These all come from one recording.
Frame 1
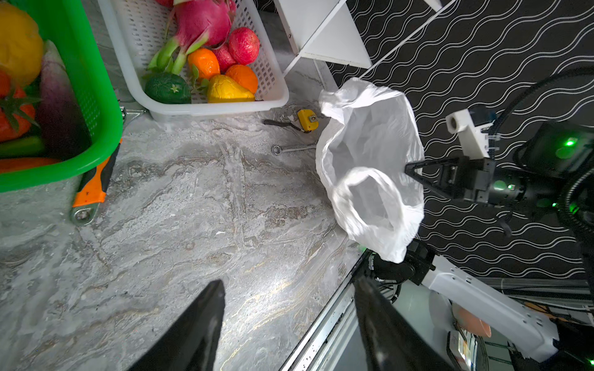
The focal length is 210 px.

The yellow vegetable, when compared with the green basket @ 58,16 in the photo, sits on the right.
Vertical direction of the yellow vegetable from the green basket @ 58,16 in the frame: down
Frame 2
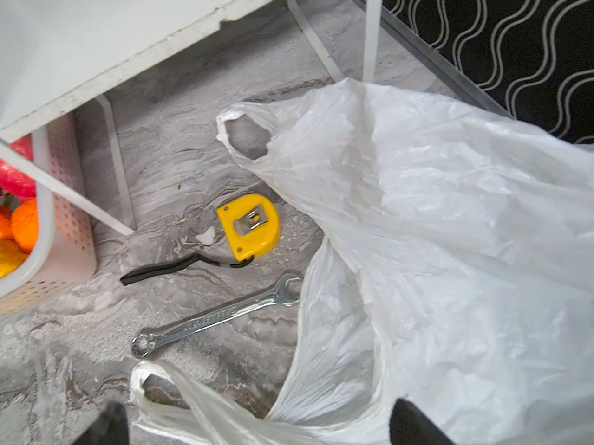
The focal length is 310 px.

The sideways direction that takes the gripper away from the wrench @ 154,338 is right.
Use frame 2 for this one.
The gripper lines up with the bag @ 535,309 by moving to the right.
